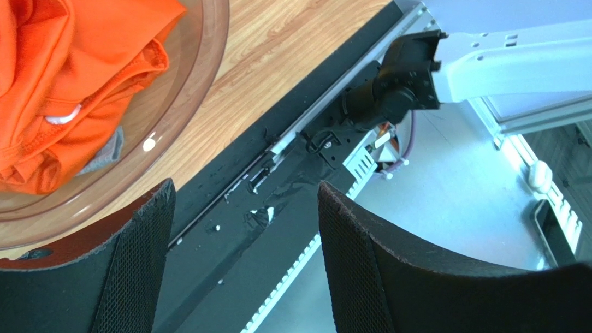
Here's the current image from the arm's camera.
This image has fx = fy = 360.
Tell me the gap between the fingertips and the orange t-shirt @ x=32, y=25.
(A) 16.7 inches
(B) 7.9 inches
(B)

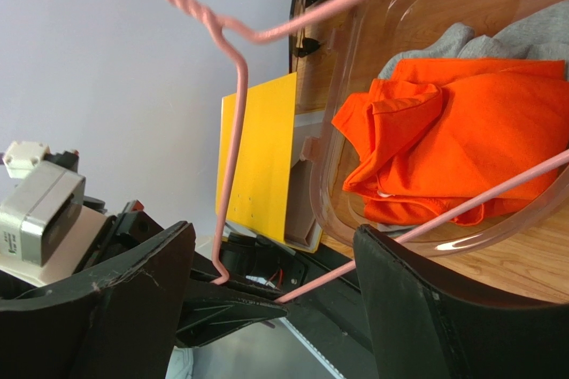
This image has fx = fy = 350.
Tell me the gap between the fingertips and the orange t-shirt @ x=455, y=124.
(A) 7.0 inches
(B) 10.8 inches
(B)

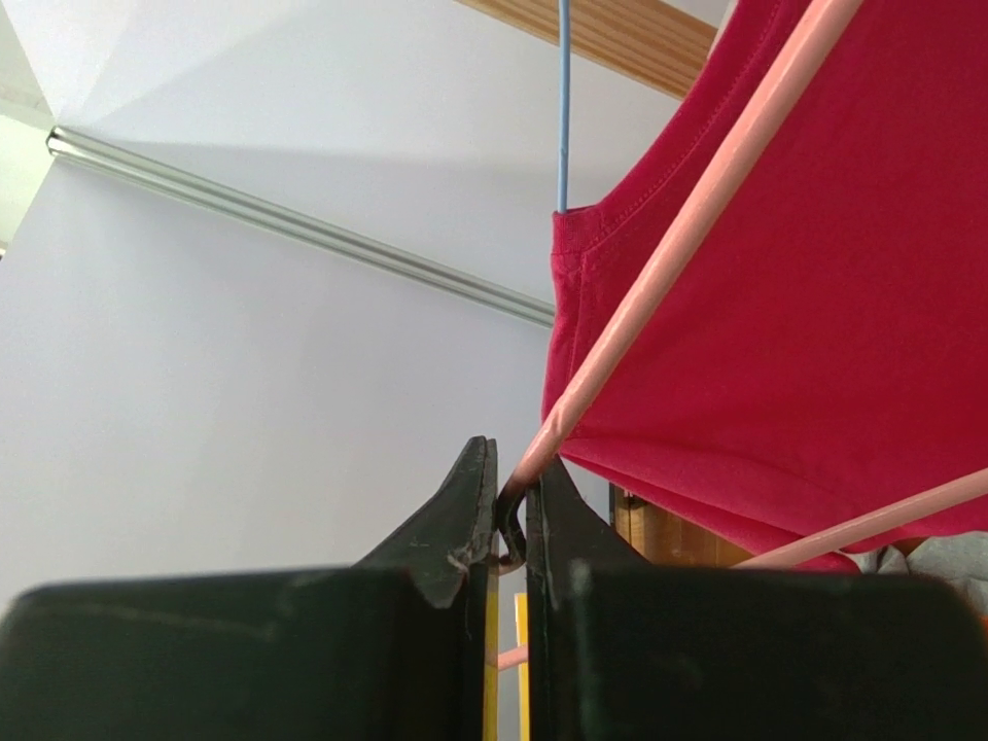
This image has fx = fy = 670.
Tell me the gap between the fingertips and the t-shirt @ x=921, y=315.
(A) 6.7 inches
(B) 11.5 inches
(C) 3.9 inches
(B)

